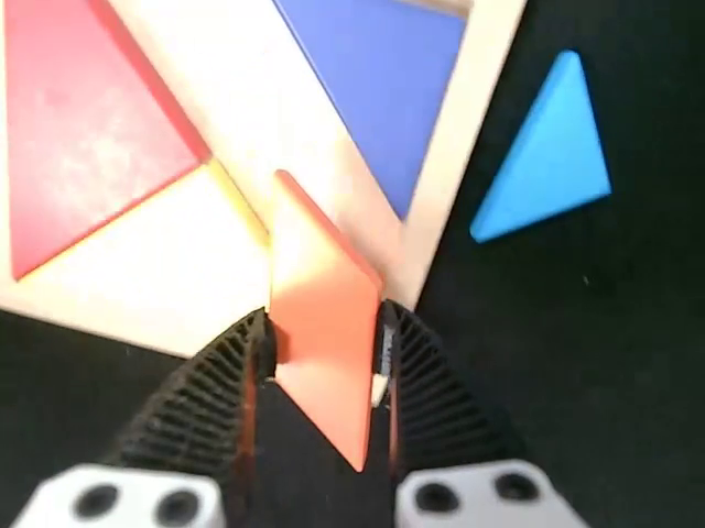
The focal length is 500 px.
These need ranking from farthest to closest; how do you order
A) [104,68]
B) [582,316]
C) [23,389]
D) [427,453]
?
1. [23,389]
2. [582,316]
3. [104,68]
4. [427,453]

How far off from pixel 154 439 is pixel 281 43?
0.091 m

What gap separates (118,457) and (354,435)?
6.2 centimetres

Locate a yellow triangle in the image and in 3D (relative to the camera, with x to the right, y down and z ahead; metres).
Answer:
(144,276), at (-0.059, 0.006, 0.146)

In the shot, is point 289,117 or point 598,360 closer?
point 289,117

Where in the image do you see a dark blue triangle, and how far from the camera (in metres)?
(380, 77), 0.118 metres

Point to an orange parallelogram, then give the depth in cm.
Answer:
(321, 265), 11.5 cm

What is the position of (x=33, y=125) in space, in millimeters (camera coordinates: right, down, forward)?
(-81, -34, 130)

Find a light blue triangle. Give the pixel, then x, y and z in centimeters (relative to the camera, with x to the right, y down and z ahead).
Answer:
[545, 149], at (4.7, -2.5, 11.8)

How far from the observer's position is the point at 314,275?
116 millimetres

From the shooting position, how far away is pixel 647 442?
0.161 metres

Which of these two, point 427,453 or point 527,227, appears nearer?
point 427,453

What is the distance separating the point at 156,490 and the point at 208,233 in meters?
0.077

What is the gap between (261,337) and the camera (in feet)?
0.378

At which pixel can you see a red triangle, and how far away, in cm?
(89, 132), 12.9 cm

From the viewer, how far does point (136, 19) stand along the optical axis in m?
0.121

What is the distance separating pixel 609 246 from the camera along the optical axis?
13.4 cm

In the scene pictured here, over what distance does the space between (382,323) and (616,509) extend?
0.125 metres

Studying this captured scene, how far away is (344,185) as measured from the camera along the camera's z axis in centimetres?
13.1

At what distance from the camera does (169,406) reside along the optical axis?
9.3 cm

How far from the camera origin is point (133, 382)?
0.540 ft

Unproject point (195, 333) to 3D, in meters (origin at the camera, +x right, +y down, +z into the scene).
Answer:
(-0.046, 0.024, 0.153)
